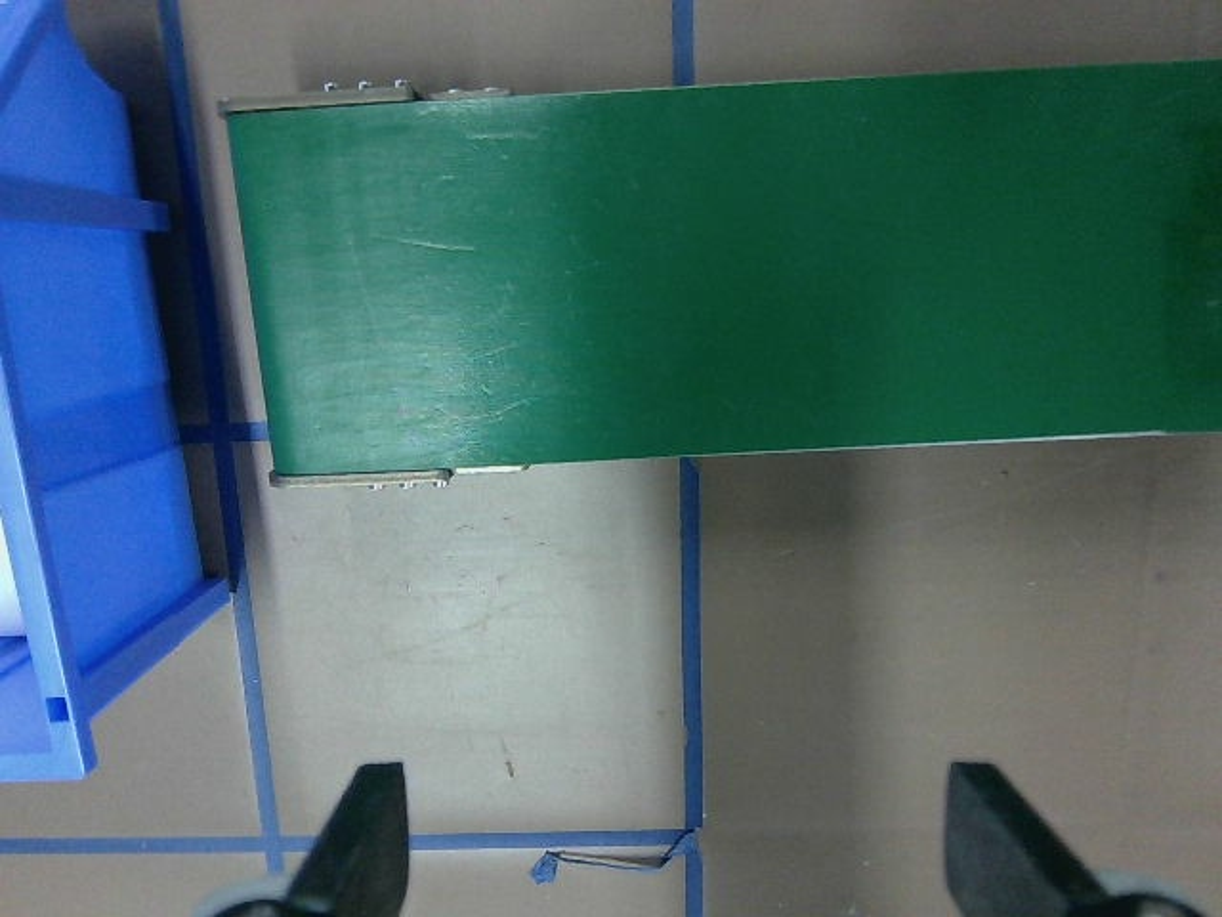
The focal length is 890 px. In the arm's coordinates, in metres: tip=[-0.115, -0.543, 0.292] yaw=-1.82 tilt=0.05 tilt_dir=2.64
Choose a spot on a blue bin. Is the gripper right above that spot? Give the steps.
Blue bin: pixel (104, 587)
Going straight down, the gripper lands at: (651, 480)
Offset right in the image ≈ -0.236 m
Offset up in the image ≈ -0.027 m
Image right, in the arm's axes = (cos(yaw), sin(yaw)) = (cos(-1.82), sin(-1.82)) = (-0.247, -0.969)
Image up, in the arm's axes = (-sin(yaw), cos(yaw)) = (0.969, -0.247)
Move = offset right · image right + offset up · image up = -0.236 · (-0.247, -0.969) + (-0.027) · (0.969, -0.247) = (0.032, 0.235) m
Goal = tip + move = (-0.115, -0.543) + (0.032, 0.235) = (-0.083, -0.308) m
Distance to move = √(0.032² + 0.235²) = 0.237 m
Lined up (within 0.02 m)? 0.237 ≥ 0.02, so no
